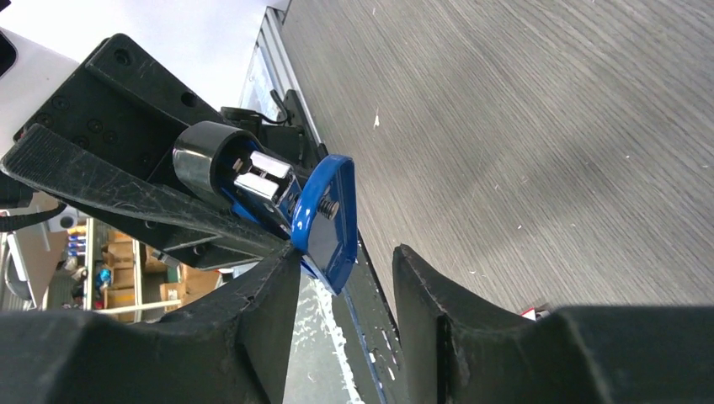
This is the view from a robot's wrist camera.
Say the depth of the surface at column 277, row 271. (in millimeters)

110

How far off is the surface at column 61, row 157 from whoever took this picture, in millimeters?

147

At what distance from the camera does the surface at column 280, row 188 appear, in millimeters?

139

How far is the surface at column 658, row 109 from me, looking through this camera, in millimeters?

189

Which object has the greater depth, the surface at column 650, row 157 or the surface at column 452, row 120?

surface at column 452, row 120

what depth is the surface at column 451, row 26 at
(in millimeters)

305

